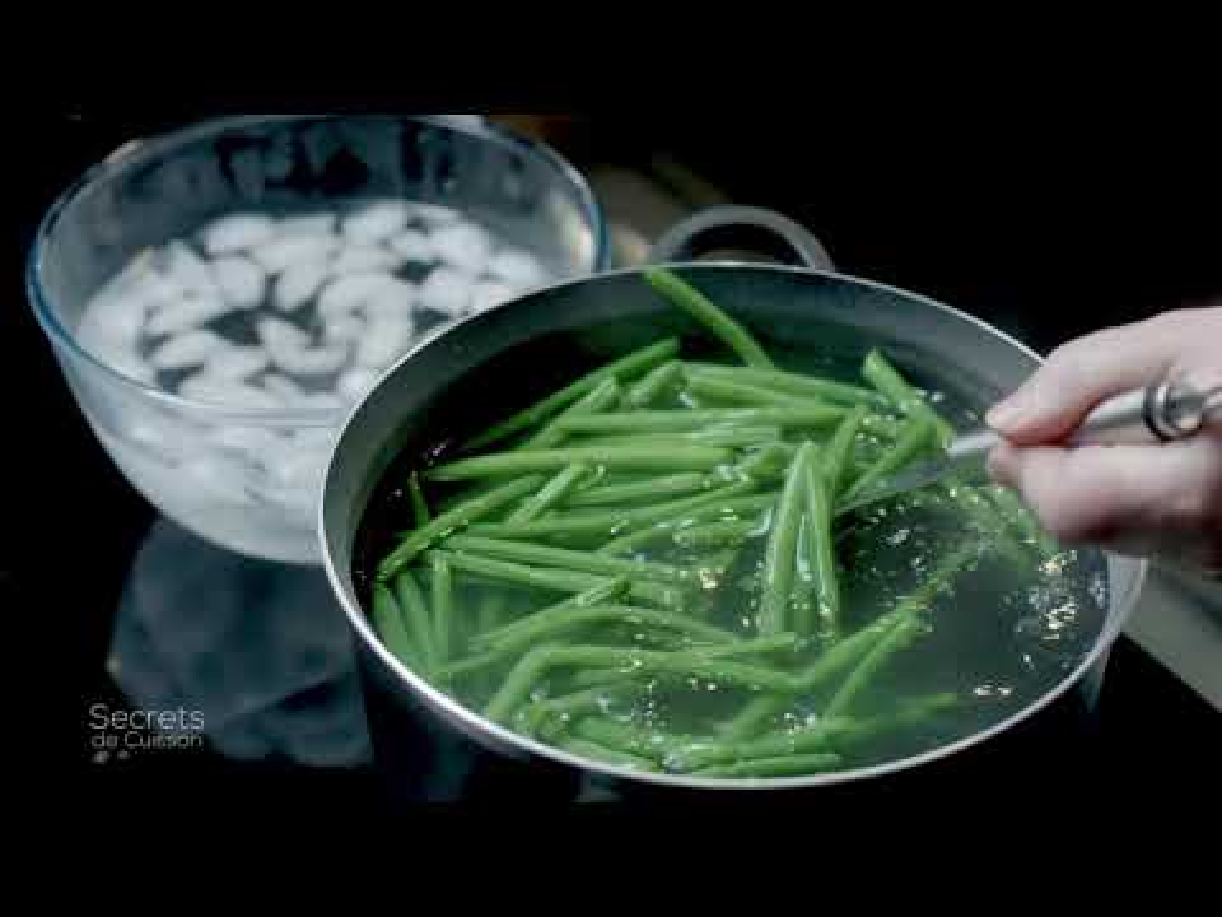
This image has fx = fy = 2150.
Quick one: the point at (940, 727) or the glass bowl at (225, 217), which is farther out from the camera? glass bowl at (225, 217)
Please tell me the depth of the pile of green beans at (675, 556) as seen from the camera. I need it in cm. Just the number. 65.3
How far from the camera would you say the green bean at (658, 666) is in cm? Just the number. 61.8
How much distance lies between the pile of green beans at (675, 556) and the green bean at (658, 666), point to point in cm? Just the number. 4.6
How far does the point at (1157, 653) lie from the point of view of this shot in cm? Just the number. 71.2
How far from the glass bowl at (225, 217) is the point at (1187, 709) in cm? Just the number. 38.1
